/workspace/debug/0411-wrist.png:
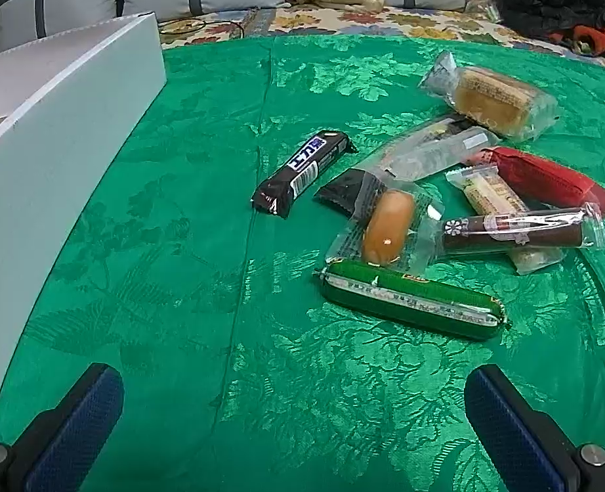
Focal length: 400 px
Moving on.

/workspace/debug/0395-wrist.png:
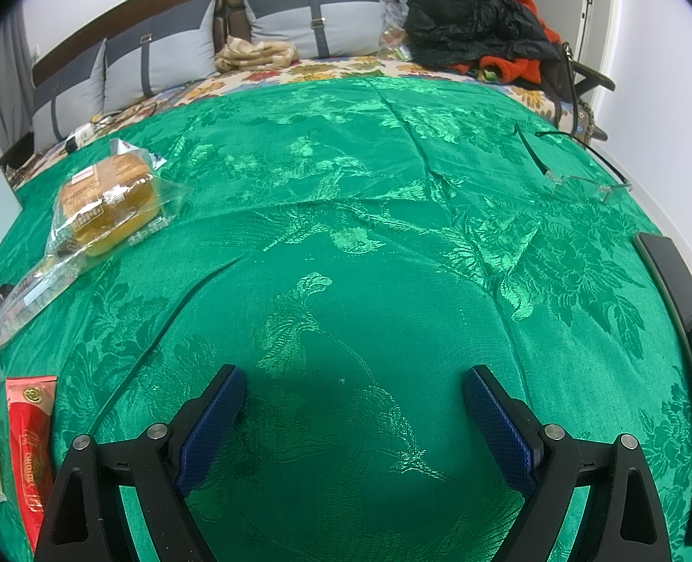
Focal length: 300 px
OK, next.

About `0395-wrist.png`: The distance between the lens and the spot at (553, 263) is 0.150 metres.
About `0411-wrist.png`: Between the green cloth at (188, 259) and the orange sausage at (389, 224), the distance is 0.124 metres.
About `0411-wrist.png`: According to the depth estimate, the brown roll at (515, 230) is 0.216 metres from the camera.
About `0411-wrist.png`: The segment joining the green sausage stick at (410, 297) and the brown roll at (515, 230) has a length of 0.083 metres.
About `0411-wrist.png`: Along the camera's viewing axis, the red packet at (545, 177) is 0.250 metres out.
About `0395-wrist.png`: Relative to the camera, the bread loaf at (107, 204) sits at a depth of 0.143 metres.
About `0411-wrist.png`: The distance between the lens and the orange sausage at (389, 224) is 0.237 metres.
